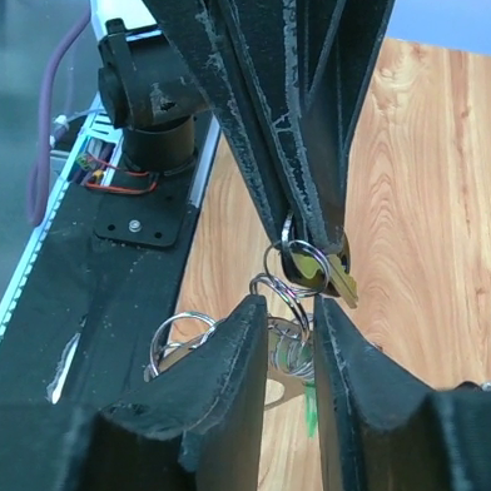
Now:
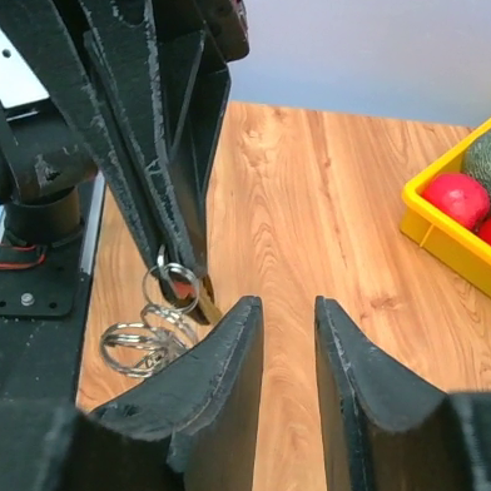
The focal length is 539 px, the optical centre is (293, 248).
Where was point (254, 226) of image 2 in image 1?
[374, 175]
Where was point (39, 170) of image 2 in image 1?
[154, 99]
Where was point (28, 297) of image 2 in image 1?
[135, 224]
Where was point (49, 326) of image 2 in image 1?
[152, 255]
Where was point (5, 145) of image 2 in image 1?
[123, 69]
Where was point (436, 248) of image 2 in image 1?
out of view
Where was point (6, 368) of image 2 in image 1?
[109, 292]
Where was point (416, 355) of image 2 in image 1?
out of view
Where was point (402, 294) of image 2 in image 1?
out of view
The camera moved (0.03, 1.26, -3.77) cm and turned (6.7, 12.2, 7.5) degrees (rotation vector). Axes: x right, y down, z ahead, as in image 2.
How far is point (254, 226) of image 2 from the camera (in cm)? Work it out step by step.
Match in image 1: (374, 175)
Lens distortion: small
Corrected for the turn = (374, 175) rotated by (-6.7, -12.2, -7.5) degrees = (253, 237)
Disparity in y = 237 - 226 = 11 px
Pixels from centre = 237 - 248 = -11 px
Depth = (focal length * move down - pixels from centre * move ahead) / disparity = (539 * 1.26 - (-11) * (-3.77)) / 11 = (679.14 - 41.47) / 11 = 637.67 / 11 = 58.0 cm
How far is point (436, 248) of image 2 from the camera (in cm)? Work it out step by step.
Match in image 1: out of view, so can't triangulate
Depth by eye ≈ 59.2 cm
